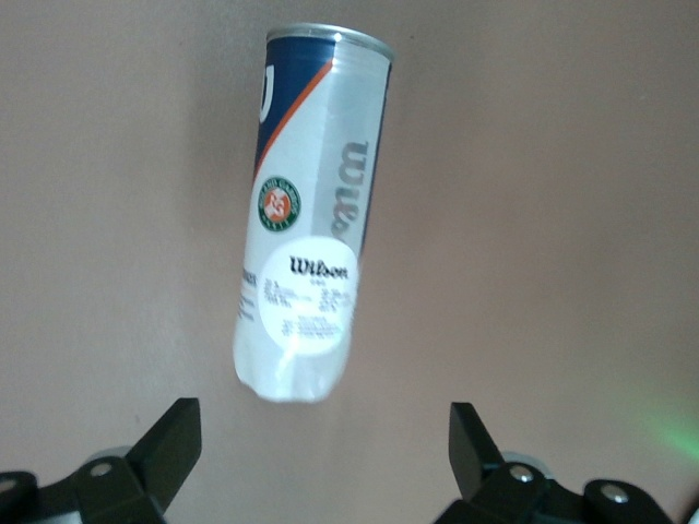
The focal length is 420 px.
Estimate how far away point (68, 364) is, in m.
0.282
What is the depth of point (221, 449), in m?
0.324
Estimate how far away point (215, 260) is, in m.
0.293
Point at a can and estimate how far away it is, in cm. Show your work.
Pixel: (326, 71)
Edge pixels: (290, 400), (332, 26)
Size in the image = sqrt((332 - 290)^2 + (400 - 26)^2) = 376 px
Real size: about 21.1 cm
Distance from the camera = focal length * real size / size in the image = 420 * 21.1 / 376 = 23.6 cm
